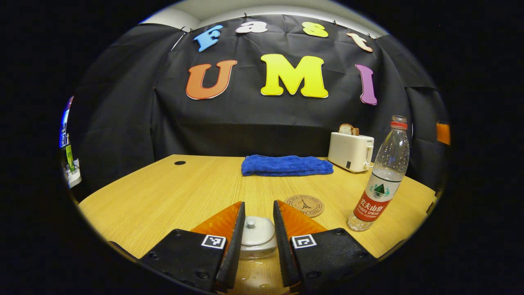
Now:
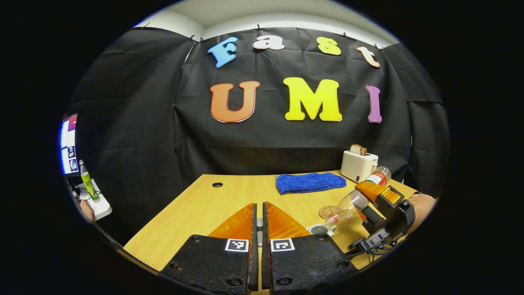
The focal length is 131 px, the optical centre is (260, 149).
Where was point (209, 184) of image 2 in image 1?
[172, 162]
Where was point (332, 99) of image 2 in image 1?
[315, 75]
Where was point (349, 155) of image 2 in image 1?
[338, 135]
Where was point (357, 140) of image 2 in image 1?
[348, 121]
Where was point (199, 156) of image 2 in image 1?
[173, 136]
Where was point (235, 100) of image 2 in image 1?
[210, 78]
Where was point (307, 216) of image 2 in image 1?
[264, 204]
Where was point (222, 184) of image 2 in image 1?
[184, 162]
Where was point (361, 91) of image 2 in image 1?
[350, 70]
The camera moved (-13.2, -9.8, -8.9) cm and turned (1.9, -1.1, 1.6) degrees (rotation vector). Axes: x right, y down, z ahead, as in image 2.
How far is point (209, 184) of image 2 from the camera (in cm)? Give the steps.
In image 1: (172, 162)
Lens distortion: too large to triangulate
Depth ~ 58.4 cm
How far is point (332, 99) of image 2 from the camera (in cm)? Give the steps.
In image 1: (315, 75)
Lens distortion: too large to triangulate
Depth ~ 63.3 cm
